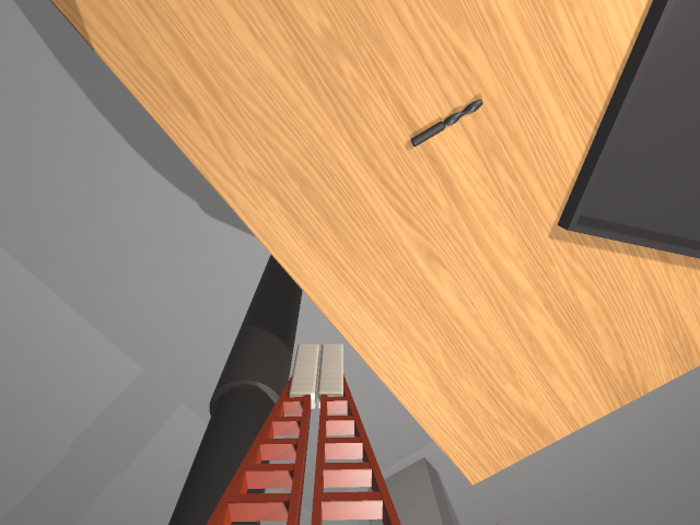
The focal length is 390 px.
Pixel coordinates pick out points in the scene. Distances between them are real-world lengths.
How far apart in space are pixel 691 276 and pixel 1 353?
1681mm

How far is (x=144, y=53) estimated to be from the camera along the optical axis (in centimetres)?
34.3

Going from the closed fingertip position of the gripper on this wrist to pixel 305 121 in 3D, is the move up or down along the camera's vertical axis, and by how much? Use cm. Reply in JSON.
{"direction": "up", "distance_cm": 17.1}

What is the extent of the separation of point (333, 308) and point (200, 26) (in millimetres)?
303

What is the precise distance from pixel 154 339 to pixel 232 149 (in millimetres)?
1028

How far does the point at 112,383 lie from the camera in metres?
1.259

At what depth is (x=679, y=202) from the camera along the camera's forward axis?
0.416m

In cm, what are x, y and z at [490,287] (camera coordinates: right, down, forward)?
(16.2, 2.8, 44.5)

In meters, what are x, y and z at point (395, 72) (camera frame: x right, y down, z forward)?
(0.042, -0.176, 0.359)

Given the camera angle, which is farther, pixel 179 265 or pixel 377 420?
pixel 377 420

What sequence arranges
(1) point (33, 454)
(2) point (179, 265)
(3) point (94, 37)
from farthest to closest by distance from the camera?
(1) point (33, 454) → (2) point (179, 265) → (3) point (94, 37)

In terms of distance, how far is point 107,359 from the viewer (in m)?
1.225

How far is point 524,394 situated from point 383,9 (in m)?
0.473

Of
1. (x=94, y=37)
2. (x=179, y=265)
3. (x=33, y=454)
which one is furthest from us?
(x=33, y=454)

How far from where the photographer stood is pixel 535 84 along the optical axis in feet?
1.208

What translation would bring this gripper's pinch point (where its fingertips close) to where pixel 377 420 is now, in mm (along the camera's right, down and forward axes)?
(111, 523, 1209)

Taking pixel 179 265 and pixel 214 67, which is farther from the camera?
pixel 179 265

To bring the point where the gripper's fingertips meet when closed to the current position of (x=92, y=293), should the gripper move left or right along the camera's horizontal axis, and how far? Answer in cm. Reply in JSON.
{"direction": "left", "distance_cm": 74.8}

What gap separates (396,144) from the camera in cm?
38.2

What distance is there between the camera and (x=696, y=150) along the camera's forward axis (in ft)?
1.298

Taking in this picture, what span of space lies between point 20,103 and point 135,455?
1.160 meters

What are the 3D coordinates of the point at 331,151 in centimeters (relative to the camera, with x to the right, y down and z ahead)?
(-1.8, -11.0, 38.2)

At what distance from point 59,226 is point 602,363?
1278mm

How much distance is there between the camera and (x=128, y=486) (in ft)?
4.681

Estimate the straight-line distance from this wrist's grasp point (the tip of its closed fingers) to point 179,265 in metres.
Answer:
1.075

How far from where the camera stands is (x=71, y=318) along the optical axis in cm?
116.7
